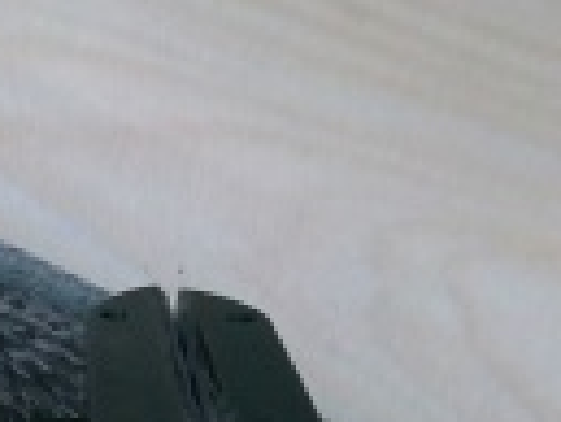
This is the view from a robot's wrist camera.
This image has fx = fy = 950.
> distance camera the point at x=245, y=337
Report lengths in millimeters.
93 mm
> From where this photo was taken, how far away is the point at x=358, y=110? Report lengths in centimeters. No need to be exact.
18 cm
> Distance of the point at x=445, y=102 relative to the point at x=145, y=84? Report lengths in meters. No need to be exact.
0.05 m
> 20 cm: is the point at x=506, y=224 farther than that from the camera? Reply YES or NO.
NO
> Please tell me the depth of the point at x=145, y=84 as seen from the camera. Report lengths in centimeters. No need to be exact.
17 cm
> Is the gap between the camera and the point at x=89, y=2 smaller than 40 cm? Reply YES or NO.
YES
